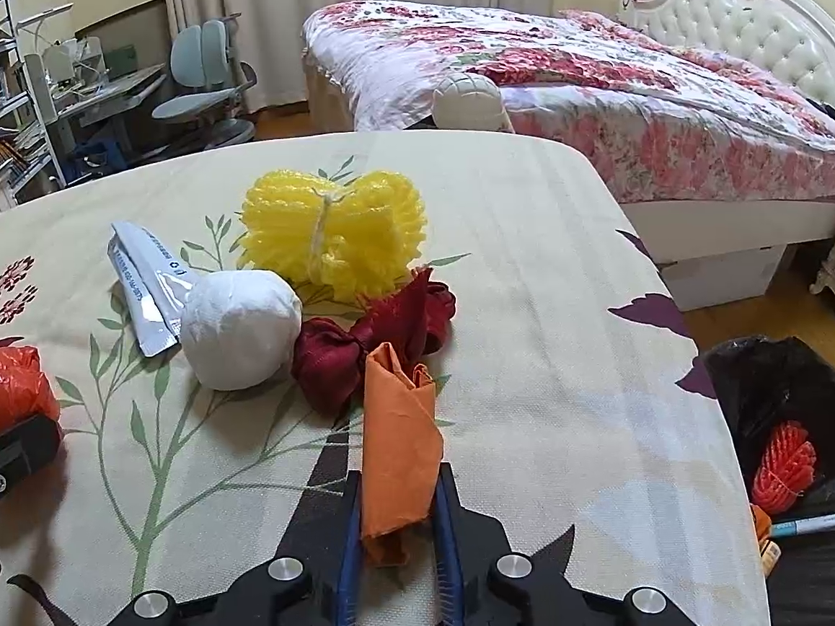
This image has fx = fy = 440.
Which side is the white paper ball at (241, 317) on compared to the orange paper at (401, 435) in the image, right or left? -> left
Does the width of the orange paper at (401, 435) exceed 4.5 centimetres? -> no
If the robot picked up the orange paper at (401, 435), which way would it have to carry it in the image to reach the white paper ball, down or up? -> up
